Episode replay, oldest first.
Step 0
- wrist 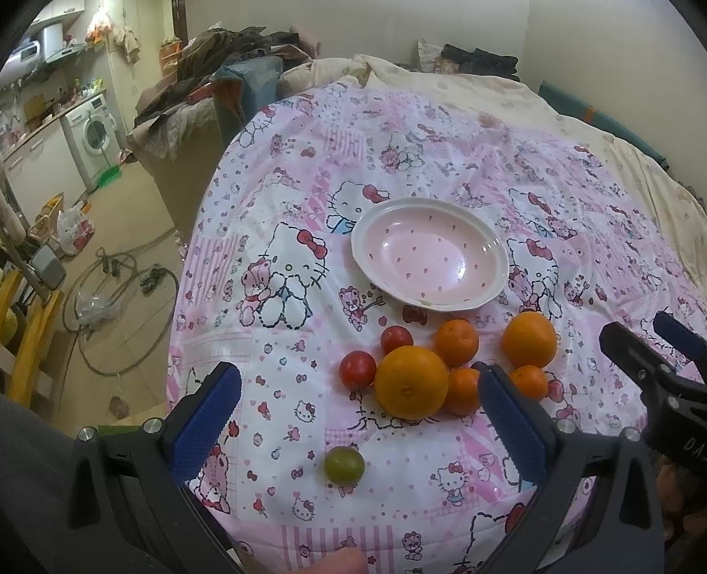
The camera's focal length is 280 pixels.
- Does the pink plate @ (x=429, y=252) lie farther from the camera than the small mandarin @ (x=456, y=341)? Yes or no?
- yes
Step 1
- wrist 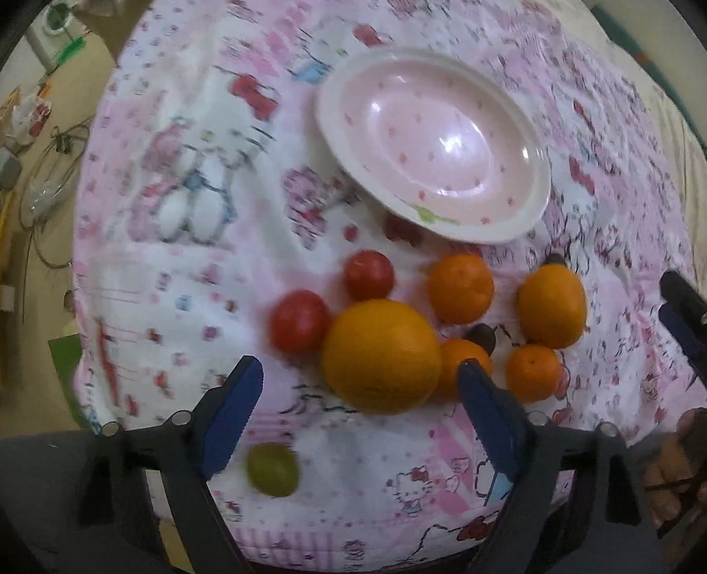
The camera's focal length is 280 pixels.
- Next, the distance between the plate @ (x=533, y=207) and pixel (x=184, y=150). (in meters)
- about 0.254 m
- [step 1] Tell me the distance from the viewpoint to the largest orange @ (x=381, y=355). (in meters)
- about 0.121 m
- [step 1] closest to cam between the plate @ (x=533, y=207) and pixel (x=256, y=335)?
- pixel (x=256, y=335)
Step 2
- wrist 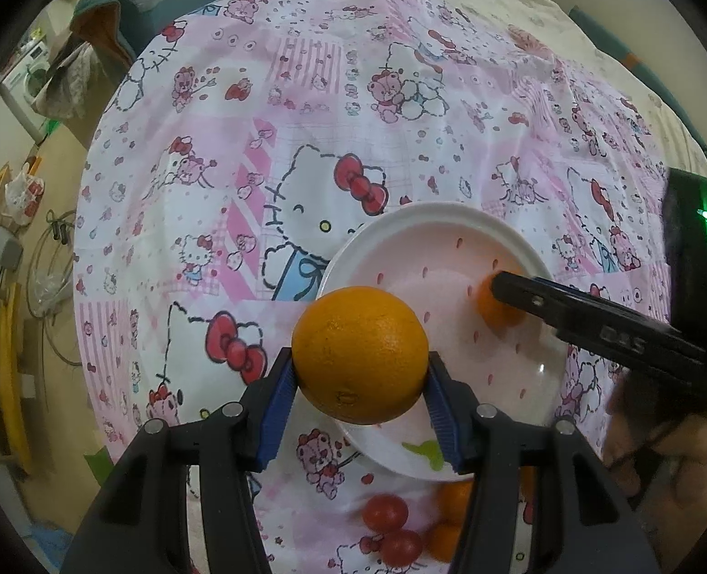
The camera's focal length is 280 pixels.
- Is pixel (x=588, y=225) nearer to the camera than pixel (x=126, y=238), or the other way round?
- pixel (x=126, y=238)
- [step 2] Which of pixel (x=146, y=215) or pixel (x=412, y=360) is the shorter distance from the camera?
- pixel (x=412, y=360)
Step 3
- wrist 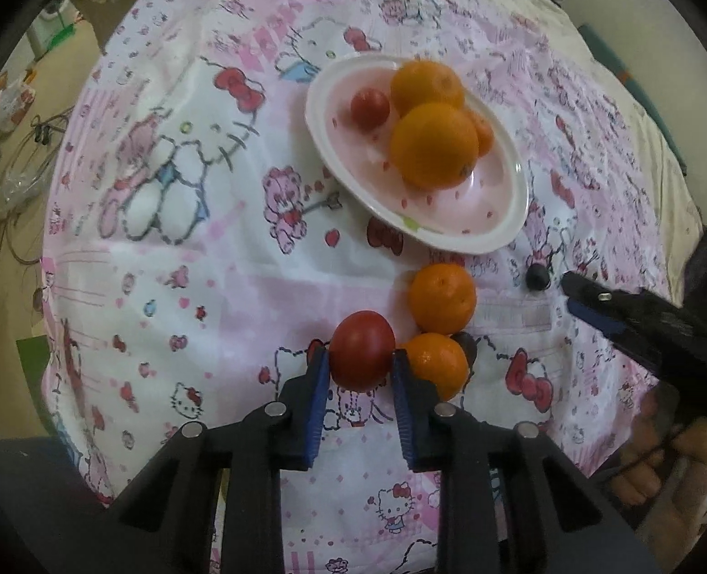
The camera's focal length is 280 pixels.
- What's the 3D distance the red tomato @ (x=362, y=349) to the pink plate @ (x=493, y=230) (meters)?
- about 0.139 m
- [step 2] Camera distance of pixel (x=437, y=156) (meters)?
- about 0.220 m
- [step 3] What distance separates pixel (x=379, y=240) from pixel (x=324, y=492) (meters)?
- about 0.156 m
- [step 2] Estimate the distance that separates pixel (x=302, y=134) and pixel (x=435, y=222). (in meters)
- about 0.139 m
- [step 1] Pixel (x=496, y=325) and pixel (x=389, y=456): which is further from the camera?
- pixel (x=496, y=325)
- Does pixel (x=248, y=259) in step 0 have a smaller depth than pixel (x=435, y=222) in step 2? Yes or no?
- no
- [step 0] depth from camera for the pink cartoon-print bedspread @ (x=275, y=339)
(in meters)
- about 0.249 m
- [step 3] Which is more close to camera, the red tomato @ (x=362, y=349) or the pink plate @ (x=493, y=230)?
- the red tomato
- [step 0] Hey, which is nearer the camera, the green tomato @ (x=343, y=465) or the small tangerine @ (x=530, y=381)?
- the green tomato
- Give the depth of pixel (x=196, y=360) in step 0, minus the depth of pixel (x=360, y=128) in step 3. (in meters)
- 0.073 m
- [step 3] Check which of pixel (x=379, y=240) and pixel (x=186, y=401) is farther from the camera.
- pixel (x=379, y=240)
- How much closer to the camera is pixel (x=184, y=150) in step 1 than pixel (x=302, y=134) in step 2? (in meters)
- 0.085 m
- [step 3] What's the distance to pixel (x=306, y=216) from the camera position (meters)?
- about 0.158 m
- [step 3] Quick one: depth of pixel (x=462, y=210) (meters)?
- about 0.204 m
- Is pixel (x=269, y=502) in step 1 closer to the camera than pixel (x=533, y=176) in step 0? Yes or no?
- yes
